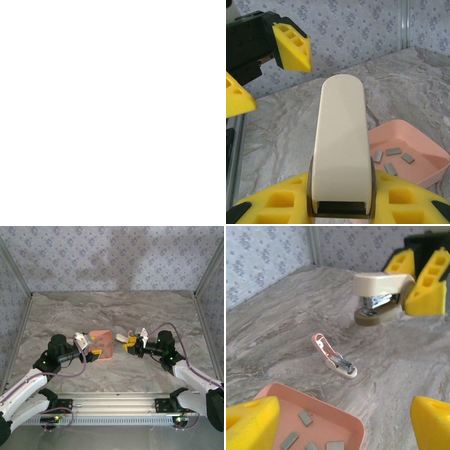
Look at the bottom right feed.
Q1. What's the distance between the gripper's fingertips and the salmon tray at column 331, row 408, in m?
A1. ~0.198 m

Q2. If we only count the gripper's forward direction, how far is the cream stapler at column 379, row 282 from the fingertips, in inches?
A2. ~3.0 in

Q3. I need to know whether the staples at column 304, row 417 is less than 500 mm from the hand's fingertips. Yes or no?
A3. Yes

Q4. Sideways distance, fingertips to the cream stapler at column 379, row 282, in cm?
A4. 2.7 cm to the right

